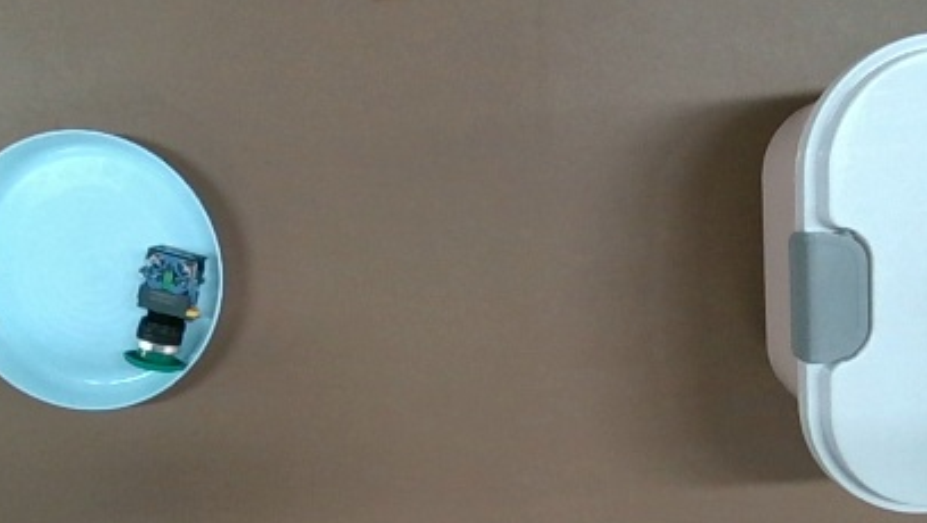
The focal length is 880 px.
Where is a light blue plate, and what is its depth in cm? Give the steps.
Location: (35, 239)
Endpoints: (84, 130), (84, 410)
Size in pixels = 410 - 130 = 280 px
Physical size ~ 18.6 cm
Depth = focal length * physical size / size in pixels = 880 * 18.6 / 280 = 58.5 cm
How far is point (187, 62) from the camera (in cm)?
56.7
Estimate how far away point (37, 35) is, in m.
0.568
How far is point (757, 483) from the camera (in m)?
0.603
